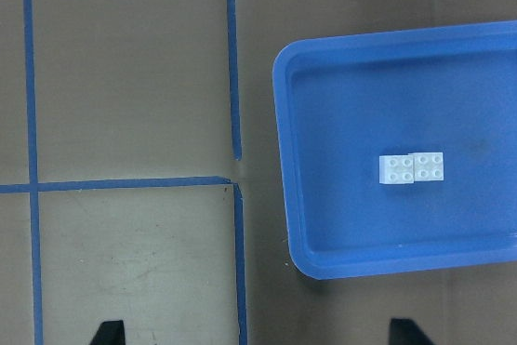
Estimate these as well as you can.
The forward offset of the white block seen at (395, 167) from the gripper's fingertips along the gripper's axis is 33 centimeters.
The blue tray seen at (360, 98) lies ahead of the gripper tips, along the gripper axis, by 36 centimeters.
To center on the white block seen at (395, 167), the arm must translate right.
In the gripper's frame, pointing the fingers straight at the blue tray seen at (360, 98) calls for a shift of 14 centimeters to the right and 10 centimeters up.
